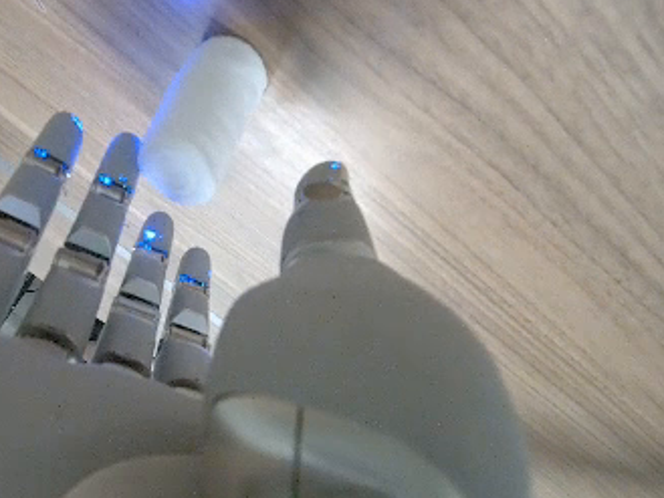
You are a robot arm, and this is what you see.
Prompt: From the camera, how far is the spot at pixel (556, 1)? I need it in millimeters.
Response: about 140 mm

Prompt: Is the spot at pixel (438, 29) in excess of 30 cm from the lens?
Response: no

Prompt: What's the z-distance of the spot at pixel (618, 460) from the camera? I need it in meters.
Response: about 0.335 m

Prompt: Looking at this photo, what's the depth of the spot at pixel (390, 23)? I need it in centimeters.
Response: about 15.3 cm

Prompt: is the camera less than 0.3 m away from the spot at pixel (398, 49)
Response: yes

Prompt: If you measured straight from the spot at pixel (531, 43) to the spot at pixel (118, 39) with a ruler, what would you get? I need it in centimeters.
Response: about 15.2 cm

